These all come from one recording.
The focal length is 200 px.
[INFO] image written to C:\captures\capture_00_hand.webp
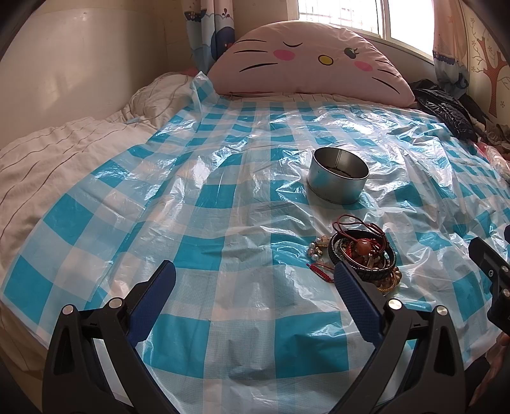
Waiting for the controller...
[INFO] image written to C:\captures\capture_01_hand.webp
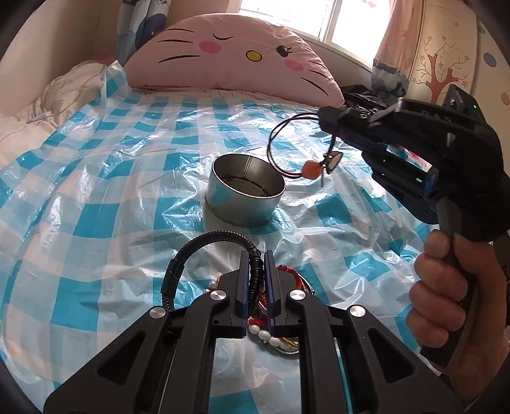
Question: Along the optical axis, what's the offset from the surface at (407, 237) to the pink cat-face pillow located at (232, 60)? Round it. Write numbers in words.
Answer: thirty-eight centimetres

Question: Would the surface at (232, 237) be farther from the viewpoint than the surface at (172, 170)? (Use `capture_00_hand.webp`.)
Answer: no

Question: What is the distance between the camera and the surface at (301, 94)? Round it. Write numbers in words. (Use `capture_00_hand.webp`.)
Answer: eighty centimetres

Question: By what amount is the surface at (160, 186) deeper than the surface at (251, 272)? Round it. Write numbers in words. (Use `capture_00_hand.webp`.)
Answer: eleven centimetres

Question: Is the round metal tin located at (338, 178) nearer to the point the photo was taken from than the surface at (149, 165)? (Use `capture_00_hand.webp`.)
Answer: yes

